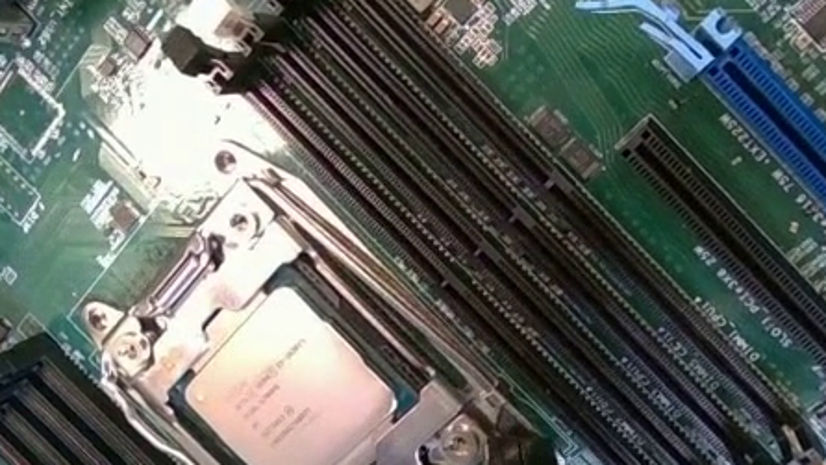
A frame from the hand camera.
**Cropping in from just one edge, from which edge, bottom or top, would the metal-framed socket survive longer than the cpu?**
Bottom

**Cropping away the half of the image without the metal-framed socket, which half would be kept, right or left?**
Left

